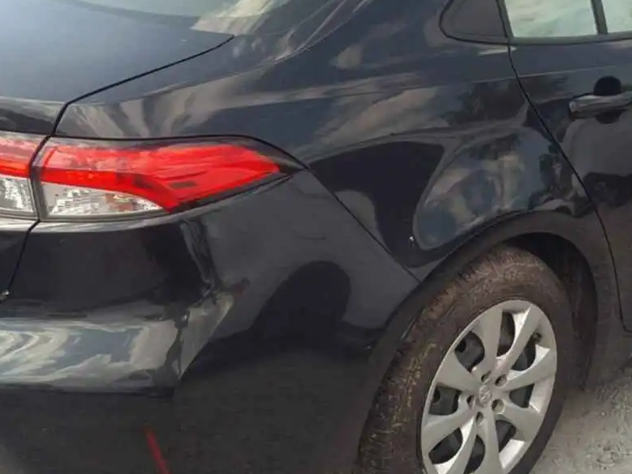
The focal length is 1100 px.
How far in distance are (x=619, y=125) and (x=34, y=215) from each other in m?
1.43

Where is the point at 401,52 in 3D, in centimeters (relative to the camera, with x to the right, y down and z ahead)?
(18, -40, 234)

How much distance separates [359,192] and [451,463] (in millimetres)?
797

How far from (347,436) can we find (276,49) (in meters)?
0.83

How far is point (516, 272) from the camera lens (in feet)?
8.45

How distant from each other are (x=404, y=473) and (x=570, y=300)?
2.22 ft

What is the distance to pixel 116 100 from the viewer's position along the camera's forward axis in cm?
207

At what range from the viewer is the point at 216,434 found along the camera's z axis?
220 centimetres

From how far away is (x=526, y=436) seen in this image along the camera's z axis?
9.23ft

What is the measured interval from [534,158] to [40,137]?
3.64 ft

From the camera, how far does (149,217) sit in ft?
6.73

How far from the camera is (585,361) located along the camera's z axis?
2.97 m

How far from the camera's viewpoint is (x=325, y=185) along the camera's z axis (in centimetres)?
218

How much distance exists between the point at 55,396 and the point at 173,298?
0.29 m

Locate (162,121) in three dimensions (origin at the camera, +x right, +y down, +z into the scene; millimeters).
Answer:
(-281, -214, 2064)

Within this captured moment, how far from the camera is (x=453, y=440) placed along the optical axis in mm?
2661

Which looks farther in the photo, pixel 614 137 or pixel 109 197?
pixel 614 137

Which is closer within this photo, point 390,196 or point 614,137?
point 390,196

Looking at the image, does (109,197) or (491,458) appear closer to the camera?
(109,197)

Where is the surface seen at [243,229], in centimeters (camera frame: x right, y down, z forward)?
(-13, -1, 209)

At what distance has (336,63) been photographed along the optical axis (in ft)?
7.39
